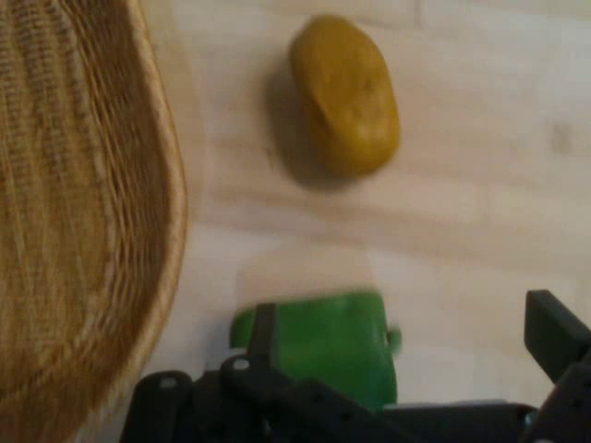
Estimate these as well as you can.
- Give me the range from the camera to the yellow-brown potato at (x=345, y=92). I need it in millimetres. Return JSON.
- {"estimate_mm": 295}
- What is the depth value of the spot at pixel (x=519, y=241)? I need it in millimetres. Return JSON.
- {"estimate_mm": 336}
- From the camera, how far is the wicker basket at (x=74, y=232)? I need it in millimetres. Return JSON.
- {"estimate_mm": 313}
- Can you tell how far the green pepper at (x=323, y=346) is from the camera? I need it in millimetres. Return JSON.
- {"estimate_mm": 268}
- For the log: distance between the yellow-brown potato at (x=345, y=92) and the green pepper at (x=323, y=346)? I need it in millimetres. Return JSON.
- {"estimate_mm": 132}
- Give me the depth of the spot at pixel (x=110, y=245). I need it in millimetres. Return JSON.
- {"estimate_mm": 310}
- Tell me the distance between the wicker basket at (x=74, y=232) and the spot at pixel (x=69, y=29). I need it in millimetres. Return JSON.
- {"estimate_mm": 125}
